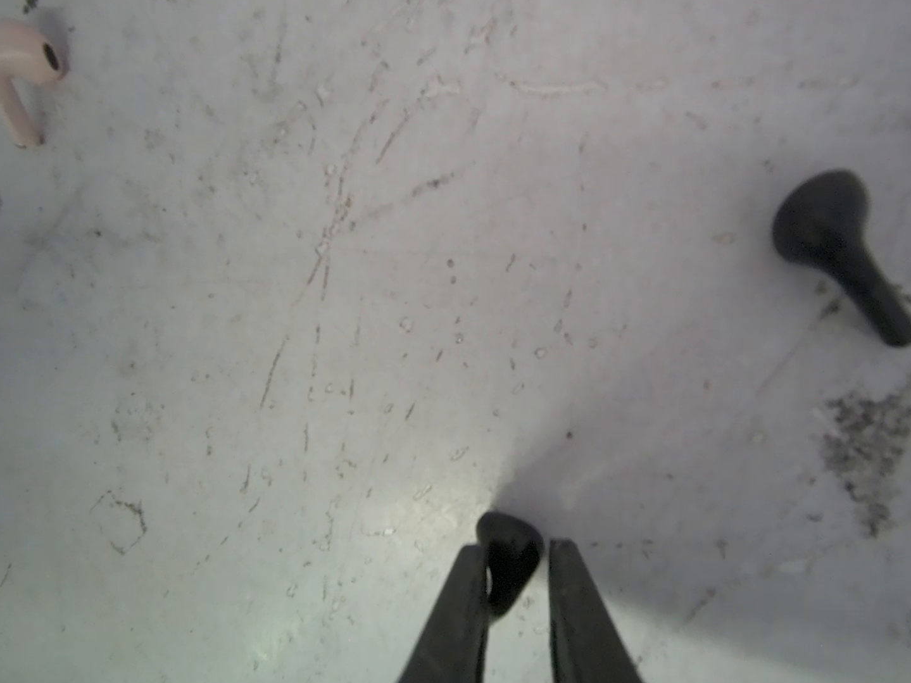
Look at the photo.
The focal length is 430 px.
Would a depth camera at this viewpoint give the pink earbud seen at <16, 52> a lesser depth reading than the black earbud seen at <822, 213>? Answer: no
When passing the pink earbud seen at <16, 52> over to the black earbud seen at <822, 213>, does the object travel rightward in the photo? Answer: yes
To move the pink earbud seen at <16, 52> onto the spot of the black earbud seen at <822, 213> by the shortest path, which way does it go in the image, left or right? Answer: right
If the pink earbud seen at <16, 52> were picked up and set down right beside the black earbud seen at <822, 213>, would it have moved mostly toward the camera or away from the camera? Answer: toward the camera
